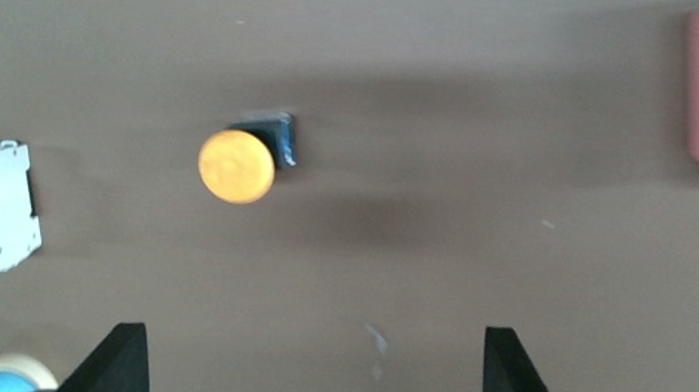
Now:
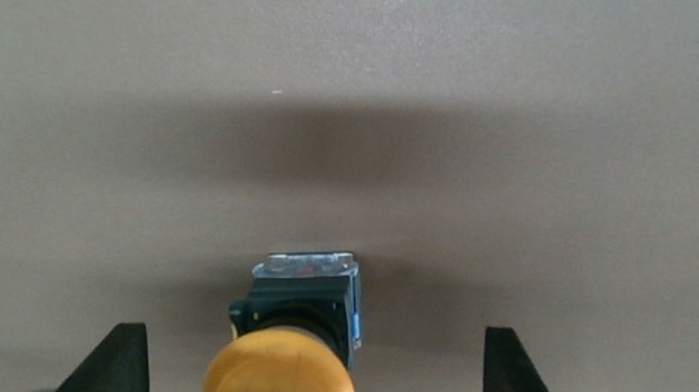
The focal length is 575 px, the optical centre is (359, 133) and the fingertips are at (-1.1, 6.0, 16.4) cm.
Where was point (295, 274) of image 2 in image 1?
[254, 120]
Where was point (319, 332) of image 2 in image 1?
[259, 139]
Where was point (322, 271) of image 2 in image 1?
[267, 119]
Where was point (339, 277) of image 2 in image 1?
[276, 121]
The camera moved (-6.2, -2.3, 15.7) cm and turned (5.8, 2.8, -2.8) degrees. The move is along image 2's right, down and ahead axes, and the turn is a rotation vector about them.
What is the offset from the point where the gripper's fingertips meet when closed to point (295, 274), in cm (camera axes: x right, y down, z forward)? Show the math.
Same point in image 1: (254, 120)
Lens distortion: small
Corrected for the turn = (254, 120) rotated by (-5.8, -2.8, 2.8) degrees = (224, 173)
Parallax in y = 173 - 274 = -101 px
Pixels from centre = 173 - 133 = 40 px
Depth = (focal length × move down - pixels from centre × move ahead) / parallax = (575 × (-2.3) - 40 × 15.7) / (-101) = (-1322.5 - 628) / (-101) = -1950.5 / (-101) = 19.3 cm
Right of the camera = (x - centre x) × depth / focal length = (295 - 359) × 19.3 / 575 = -2.1 cm
Down from the camera = (y - centre y) × depth / focal length = (274 - 133) × 19.3 / 575 = 4.7 cm
Offset = (right, down, depth) - fingertips = (-2.1, 4.7, 19.3) - (-1.1, 6.0, 16.4) = (-1.0, -1.3, 2.9) cm
Between the fingers? no
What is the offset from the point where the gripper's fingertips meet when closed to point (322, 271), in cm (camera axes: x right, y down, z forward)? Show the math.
Same point in image 1: (267, 119)
Lens distortion: small
Corrected for the turn = (267, 119) rotated by (-5.8, -2.8, 2.8) degrees = (237, 172)
Parallax in y = 172 - 271 = -99 px
Pixels from centre = 172 - 133 = 39 px
Depth = (focal length × move down - pixels from centre × move ahead) / parallax = (575 × (-2.3) - 39 × 15.7) / (-99) = (-1322.5 - 612.3) / (-99) = -1934.8 / (-99) = 19.5 cm
Right of the camera = (x - centre x) × depth / focal length = (322 - 359) × 19.5 / 575 = -1.3 cm
Down from the camera = (y - centre y) × depth / focal length = (271 - 133) × 19.5 / 575 = 4.7 cm
Offset = (right, down, depth) - fingertips = (-1.3, 4.7, 19.5) - (-1.1, 6.0, 16.4) = (-0.2, -1.3, 3.1) cm
Between the fingers? no
